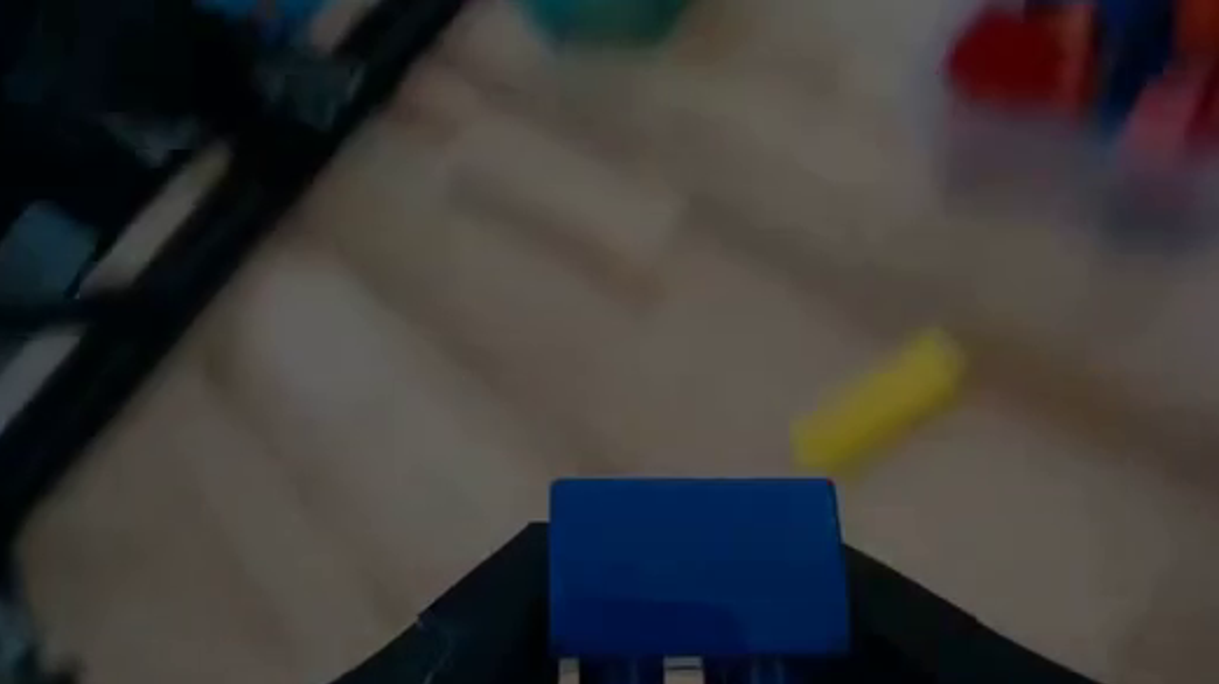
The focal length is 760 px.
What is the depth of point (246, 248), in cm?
57.6
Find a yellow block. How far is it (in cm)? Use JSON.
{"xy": [900, 395], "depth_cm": 30.4}
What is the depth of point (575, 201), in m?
0.448
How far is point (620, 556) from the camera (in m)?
0.082
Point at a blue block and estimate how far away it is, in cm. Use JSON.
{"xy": [699, 568], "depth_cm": 8.2}
